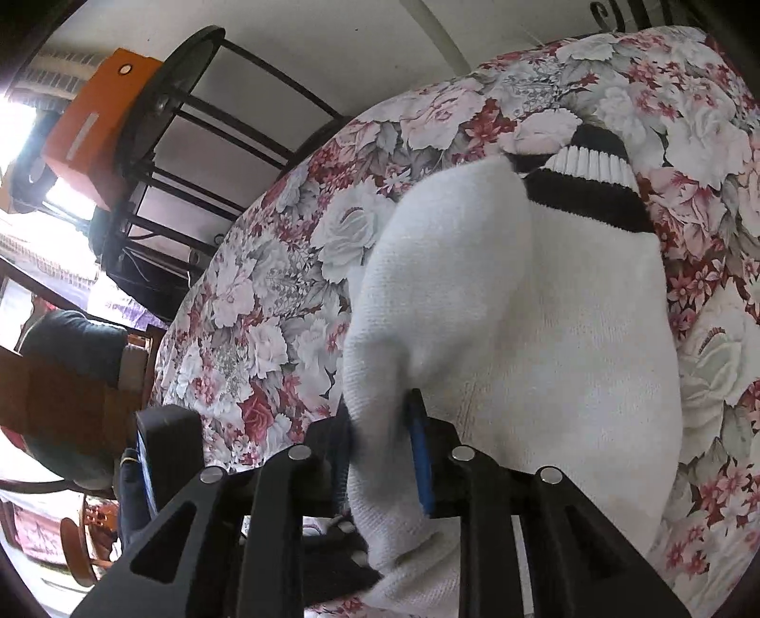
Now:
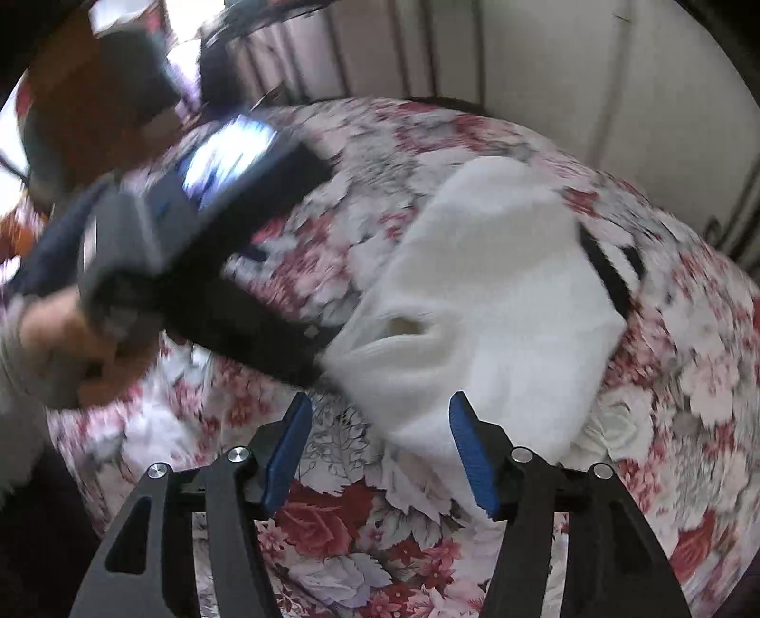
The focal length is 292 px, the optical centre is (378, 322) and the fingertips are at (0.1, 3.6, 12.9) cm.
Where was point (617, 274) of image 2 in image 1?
[601, 184]
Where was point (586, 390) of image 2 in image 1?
[667, 369]
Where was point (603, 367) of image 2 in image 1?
[667, 314]
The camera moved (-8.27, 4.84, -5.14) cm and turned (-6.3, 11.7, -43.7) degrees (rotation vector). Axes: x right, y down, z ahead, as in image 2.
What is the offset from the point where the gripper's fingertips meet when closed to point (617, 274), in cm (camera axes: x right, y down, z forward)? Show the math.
Same point in image 1: (601, 184)
Lens distortion: too large to triangulate
Depth by eye ≈ 21.1 cm
Right of the camera ≈ 23.4 cm
Down from the camera ≈ -4.8 cm
From the fingertips = (right, down, depth) − fingertips = (23.4, -4.8, 21.1) − (0.1, 3.6, 12.9) = (23.3, -8.4, 8.2) cm
Between the fingers? no
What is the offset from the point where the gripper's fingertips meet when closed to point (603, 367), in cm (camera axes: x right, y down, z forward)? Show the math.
Same point in image 1: (667, 314)
Lens distortion: too large to triangulate
Depth by eye ≈ 17.6 cm
Right of the camera ≈ 17.6 cm
Down from the camera ≈ 3.5 cm
From the fingertips = (right, down, depth) − fingertips = (17.6, 3.5, 17.6) − (0.1, 3.6, 12.9) = (17.5, -0.1, 4.7) cm
Between the fingers? no
